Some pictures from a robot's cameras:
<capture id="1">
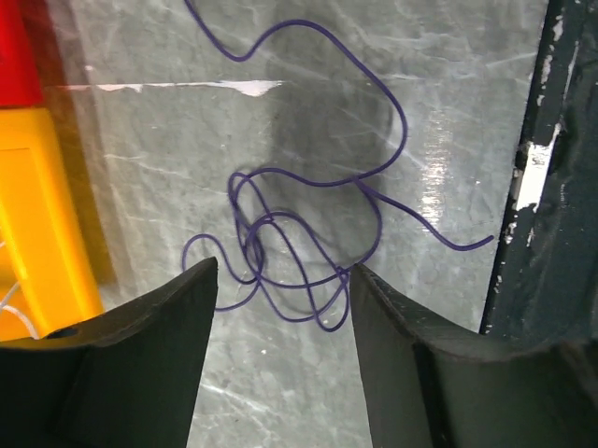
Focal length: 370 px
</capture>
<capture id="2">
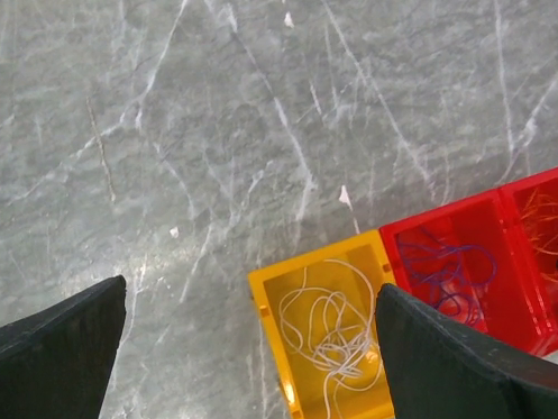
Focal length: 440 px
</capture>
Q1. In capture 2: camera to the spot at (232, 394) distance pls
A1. 16.5 inches.

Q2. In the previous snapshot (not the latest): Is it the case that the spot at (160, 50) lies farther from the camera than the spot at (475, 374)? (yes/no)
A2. Yes.

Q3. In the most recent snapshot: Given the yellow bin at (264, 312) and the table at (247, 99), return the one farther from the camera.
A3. The table.

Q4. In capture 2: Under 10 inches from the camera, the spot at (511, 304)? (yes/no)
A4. No.

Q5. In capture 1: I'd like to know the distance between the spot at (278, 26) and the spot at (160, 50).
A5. 2.2 inches.

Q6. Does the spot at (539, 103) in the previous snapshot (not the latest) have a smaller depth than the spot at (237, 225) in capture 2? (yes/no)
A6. Yes.

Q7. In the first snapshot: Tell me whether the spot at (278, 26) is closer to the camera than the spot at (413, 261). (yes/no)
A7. Yes.

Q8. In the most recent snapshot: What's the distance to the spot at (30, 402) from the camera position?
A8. 3.4 inches.

